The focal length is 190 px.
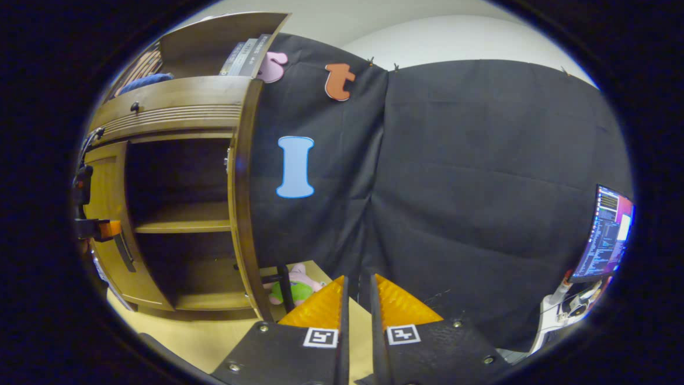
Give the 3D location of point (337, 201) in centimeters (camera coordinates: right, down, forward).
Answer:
(-2.2, 5.5, 97.7)

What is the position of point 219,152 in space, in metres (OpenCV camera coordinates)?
(-0.416, -0.157, 0.526)

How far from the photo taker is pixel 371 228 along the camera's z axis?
1.076 m

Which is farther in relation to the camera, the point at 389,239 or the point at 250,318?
the point at 389,239

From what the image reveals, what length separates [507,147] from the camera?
459 millimetres

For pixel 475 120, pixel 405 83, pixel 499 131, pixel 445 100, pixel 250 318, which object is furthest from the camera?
pixel 405 83

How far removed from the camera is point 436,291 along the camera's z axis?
0.681 m

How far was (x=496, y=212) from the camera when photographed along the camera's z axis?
0.506 m

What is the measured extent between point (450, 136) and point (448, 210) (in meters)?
0.353

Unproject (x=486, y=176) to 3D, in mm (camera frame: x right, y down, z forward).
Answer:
(533, -74, 542)

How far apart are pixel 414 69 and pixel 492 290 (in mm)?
1283

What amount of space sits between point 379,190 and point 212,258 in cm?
90.4

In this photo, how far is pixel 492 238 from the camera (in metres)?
0.510

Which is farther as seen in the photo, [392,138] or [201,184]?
[392,138]

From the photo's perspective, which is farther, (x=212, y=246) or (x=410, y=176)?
(x=410, y=176)

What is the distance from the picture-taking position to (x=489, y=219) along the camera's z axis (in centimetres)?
52.7

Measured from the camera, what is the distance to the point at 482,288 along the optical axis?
19.83 inches

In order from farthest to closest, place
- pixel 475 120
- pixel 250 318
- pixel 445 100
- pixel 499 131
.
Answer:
pixel 445 100 > pixel 475 120 > pixel 499 131 > pixel 250 318

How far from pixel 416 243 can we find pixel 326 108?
2.822 ft

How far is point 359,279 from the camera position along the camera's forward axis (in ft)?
3.852

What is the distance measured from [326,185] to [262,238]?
43.1cm

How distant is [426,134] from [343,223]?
0.683 metres

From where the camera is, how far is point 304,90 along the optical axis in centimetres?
76.6
